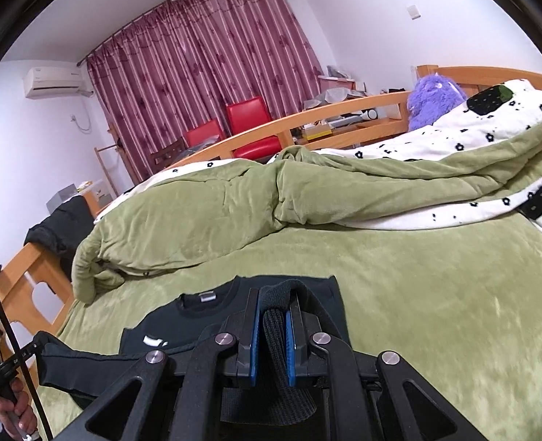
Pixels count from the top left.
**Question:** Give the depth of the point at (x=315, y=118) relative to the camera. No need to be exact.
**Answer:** 91 centimetres.

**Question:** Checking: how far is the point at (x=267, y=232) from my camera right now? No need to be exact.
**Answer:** 62 centimetres.

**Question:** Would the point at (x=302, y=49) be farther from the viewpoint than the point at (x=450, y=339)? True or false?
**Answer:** True.

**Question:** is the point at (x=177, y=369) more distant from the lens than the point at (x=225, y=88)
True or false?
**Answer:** False.

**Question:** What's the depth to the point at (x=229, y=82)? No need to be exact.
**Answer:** 191 centimetres.

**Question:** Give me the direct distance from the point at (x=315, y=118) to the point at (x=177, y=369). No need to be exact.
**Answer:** 101 centimetres.

